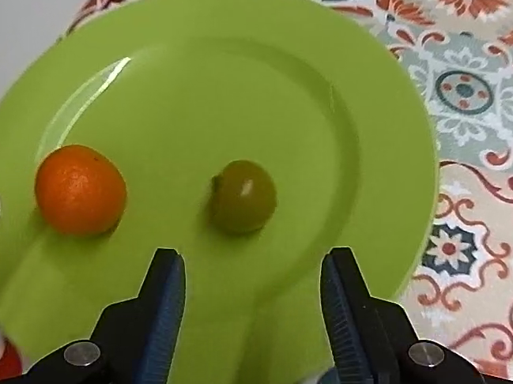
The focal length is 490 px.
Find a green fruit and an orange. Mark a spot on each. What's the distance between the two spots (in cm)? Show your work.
Green fruit: pixel (243, 195), depth ≈ 18.7 cm
Orange: pixel (81, 192), depth ≈ 18.8 cm
Difference across the image ≈ 6.6 cm
Depth difference = 18.8 − 18.7 = 0.1 cm
Straight-line distance = √(difference across the image² + depth difference²) = √(6.6² + 0.1²) = 6.6 cm
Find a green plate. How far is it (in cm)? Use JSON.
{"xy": [177, 84], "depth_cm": 25.3}
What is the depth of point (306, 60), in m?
0.245
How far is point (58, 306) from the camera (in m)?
0.179
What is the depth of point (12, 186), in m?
0.215
